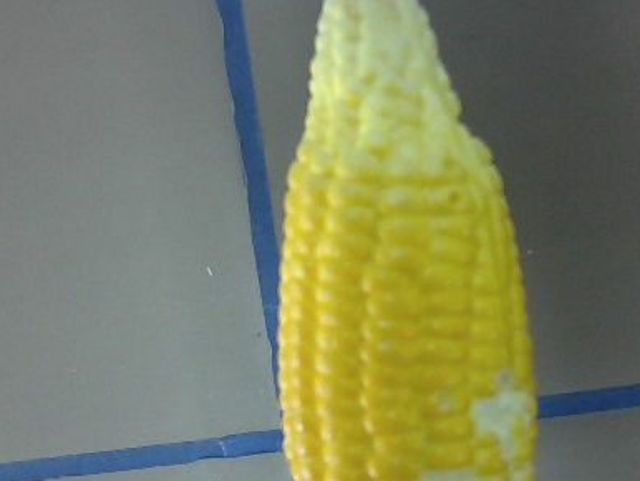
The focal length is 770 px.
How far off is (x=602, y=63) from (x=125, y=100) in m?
0.193

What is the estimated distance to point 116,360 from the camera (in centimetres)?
33.6

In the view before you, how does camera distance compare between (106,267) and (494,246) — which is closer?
(494,246)

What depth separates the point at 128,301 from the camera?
33.2cm

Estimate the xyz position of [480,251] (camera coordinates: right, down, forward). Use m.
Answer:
(0.026, 0.002, 0.123)

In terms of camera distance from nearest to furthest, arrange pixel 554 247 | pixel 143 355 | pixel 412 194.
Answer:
1. pixel 412 194
2. pixel 554 247
3. pixel 143 355

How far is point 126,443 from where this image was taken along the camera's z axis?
1.118 feet

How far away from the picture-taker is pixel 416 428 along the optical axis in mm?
120

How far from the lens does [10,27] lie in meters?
0.321

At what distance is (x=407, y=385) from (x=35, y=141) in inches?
9.95

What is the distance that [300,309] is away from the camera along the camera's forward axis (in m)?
0.128

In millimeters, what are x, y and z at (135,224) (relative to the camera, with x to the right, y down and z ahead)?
(-78, -7, 328)

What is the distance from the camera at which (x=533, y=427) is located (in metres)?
0.126

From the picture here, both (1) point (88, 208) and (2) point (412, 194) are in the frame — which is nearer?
(2) point (412, 194)

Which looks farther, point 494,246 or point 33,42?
point 33,42

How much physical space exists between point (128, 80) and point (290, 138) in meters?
0.070

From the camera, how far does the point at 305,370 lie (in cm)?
12.7

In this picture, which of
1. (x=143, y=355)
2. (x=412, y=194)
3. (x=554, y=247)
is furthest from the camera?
(x=143, y=355)

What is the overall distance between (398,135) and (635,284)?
0.226m

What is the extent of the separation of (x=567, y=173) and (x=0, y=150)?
0.235 metres

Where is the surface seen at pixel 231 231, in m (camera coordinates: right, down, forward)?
(-0.037, -0.004, 0.325)

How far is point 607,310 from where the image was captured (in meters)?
0.315

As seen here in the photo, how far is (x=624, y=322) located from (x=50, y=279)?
0.798ft
